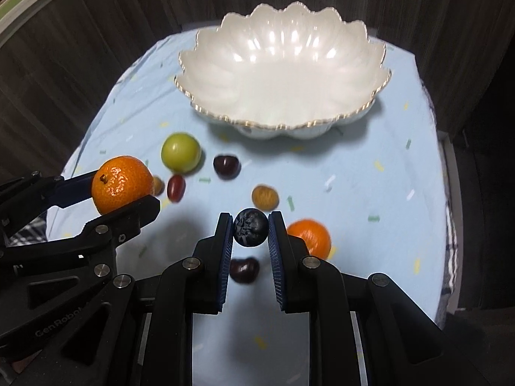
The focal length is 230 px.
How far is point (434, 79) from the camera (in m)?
0.51
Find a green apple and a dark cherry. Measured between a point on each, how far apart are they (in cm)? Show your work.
Green apple: pixel (181, 152), depth ≈ 25.0 cm
Dark cherry: pixel (226, 167), depth ≈ 25.2 cm
Difference in the image plane ≈ 5.4 cm
Depth difference = 25.2 - 25.0 = 0.2 cm
Straight-line distance = sqrt(difference in the image plane^2 + depth difference^2) = sqrt(5.4^2 + 0.2^2) = 5.4 cm
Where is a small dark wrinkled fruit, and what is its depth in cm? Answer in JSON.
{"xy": [251, 227], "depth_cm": 11.5}
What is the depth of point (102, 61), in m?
0.74
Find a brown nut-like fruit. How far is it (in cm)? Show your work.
Pixel: (265, 197)
Opposite edges: (252, 191), (278, 204)
Apparent span = sqrt((278 - 252)^2 + (204 - 191)^2) = 29 px
True span ≈ 2.9 cm
Distance = focal length * true span / apparent span = 230 * 2.9 / 29 = 23.0 cm
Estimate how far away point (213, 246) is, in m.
0.09
